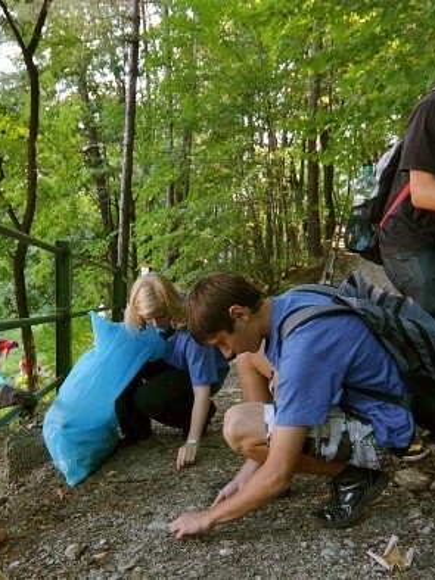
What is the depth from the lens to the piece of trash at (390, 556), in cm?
167.7
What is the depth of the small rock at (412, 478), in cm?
212.7
